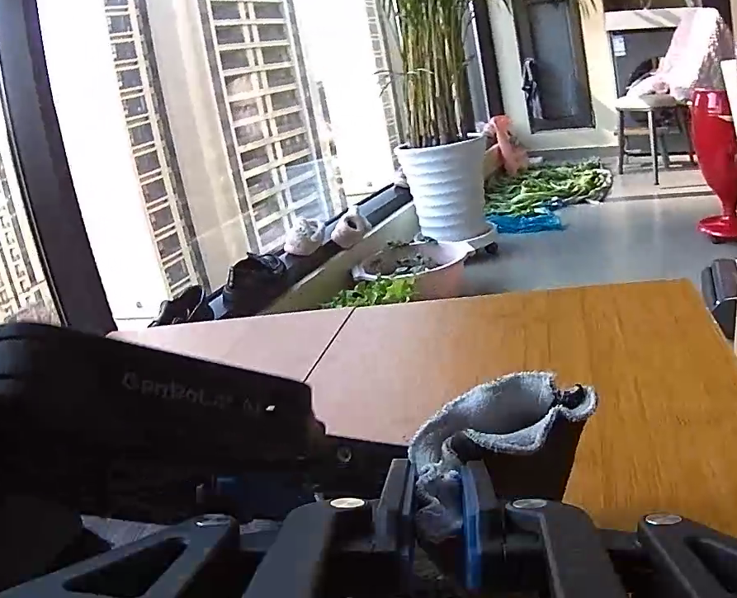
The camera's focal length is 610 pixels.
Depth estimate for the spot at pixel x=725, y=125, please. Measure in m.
1.69 m.
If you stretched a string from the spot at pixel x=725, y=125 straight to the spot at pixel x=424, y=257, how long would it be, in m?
1.07 m.
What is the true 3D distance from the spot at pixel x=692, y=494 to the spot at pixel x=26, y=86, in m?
1.17 m.
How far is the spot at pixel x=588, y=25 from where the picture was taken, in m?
3.45 m.
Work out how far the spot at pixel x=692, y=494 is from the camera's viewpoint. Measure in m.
0.22 m.
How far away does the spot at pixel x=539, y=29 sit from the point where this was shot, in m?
3.59 m.
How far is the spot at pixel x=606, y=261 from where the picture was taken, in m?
1.94 m.
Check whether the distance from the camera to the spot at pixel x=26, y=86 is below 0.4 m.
No.
